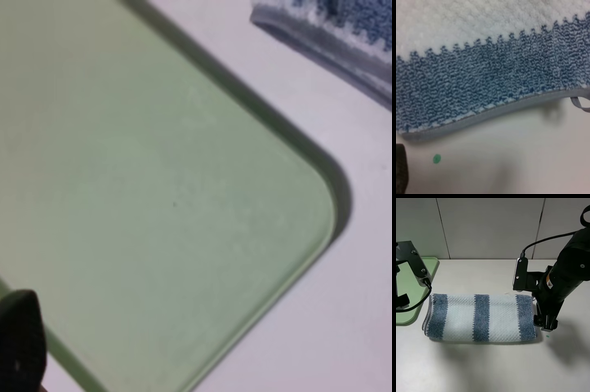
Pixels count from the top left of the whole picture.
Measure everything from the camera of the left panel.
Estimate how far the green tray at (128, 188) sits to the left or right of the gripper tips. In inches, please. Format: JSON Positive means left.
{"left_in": 2.8}

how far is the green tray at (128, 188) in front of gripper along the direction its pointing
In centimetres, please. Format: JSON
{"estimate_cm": 21.1}

